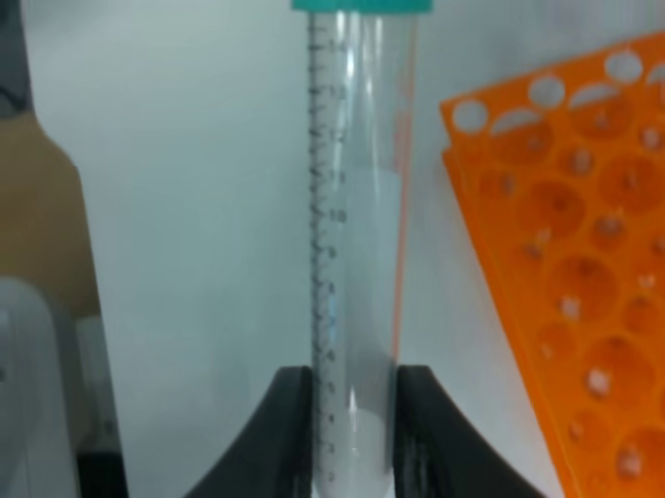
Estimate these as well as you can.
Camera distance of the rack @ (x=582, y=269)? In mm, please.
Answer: 279mm
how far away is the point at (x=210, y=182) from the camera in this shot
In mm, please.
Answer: 376mm
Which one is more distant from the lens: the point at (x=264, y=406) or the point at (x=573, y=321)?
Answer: the point at (x=573, y=321)
